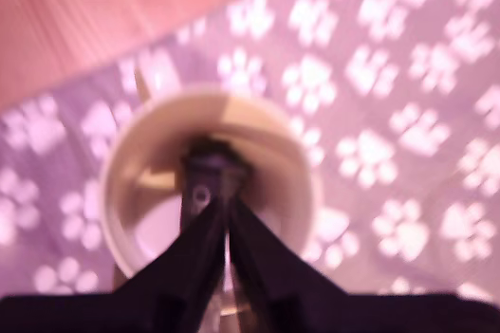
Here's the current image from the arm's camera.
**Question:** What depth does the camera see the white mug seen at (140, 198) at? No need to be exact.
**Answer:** ~22 centimeters

